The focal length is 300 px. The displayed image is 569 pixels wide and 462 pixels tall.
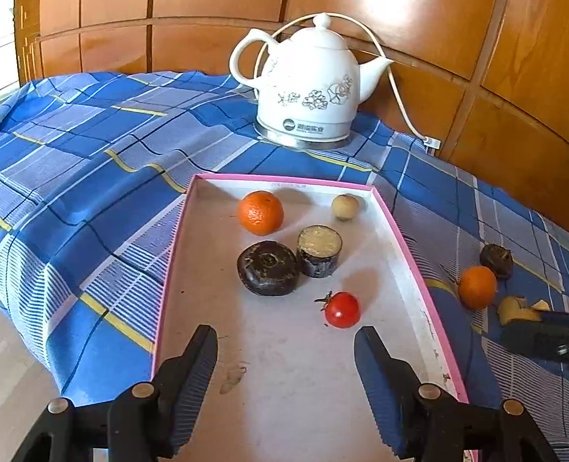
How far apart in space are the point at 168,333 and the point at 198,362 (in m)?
0.097

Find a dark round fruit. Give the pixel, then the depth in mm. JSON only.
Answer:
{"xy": [269, 267], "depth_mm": 215}

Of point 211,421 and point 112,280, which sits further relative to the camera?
point 112,280

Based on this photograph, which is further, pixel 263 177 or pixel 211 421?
pixel 263 177

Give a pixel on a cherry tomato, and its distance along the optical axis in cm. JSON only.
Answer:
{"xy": [341, 310], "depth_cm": 19.8}

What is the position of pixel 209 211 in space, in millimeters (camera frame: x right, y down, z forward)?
(-71, -19, 282)

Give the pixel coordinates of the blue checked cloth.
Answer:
[81, 165]

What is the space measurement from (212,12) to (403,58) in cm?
42.3

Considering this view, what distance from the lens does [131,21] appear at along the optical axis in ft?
1.997

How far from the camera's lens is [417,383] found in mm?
76

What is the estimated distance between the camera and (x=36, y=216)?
0.234 m

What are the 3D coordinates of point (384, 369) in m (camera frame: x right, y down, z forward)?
(0.031, 0.043, 0.084)

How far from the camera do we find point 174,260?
0.206m

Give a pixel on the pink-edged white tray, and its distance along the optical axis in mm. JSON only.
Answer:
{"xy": [379, 275], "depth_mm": 255}

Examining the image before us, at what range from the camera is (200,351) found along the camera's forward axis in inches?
3.72

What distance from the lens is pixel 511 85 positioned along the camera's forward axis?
381mm

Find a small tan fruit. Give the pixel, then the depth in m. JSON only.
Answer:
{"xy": [345, 207], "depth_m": 0.292}

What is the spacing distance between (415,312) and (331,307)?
7.4 cm

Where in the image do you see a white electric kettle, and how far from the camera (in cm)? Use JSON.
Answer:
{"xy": [312, 89], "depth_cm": 36.6}

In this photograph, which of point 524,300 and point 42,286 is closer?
point 42,286

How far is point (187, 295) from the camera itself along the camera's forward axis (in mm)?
212

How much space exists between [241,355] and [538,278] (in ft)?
1.323

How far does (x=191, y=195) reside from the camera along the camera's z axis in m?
0.266
